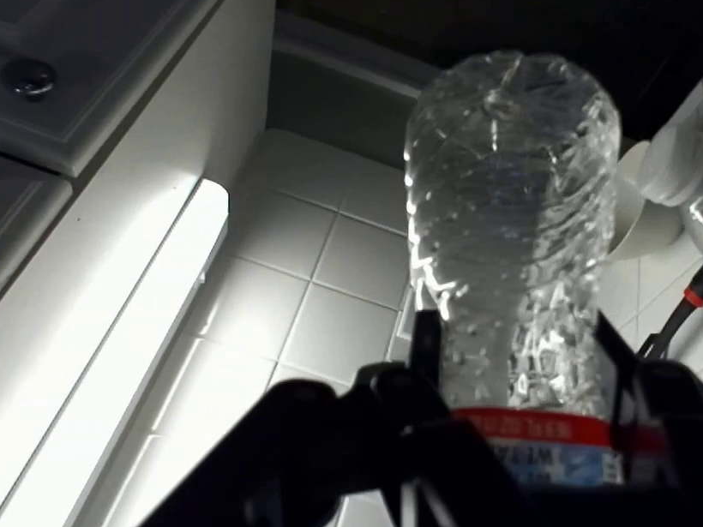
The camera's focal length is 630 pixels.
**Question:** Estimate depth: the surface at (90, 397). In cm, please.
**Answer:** 59.4 cm

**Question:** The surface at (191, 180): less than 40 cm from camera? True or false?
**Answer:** False

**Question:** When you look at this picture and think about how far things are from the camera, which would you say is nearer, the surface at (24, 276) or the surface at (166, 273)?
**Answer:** The surface at (24, 276)

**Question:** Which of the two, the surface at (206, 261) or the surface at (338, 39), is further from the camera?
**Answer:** The surface at (338, 39)

